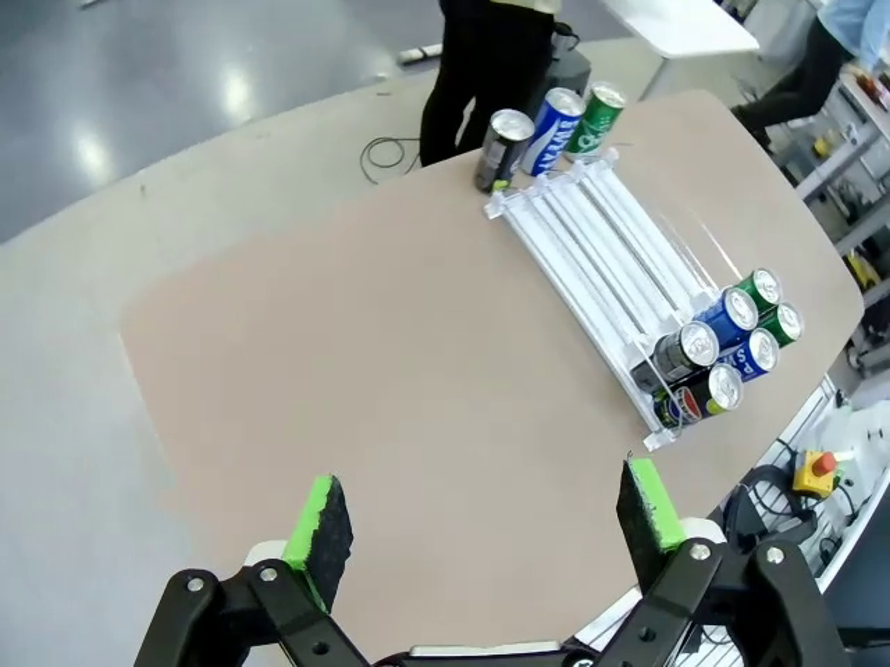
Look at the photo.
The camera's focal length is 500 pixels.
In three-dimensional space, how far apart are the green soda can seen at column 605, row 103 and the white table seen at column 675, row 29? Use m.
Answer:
about 0.711 meters
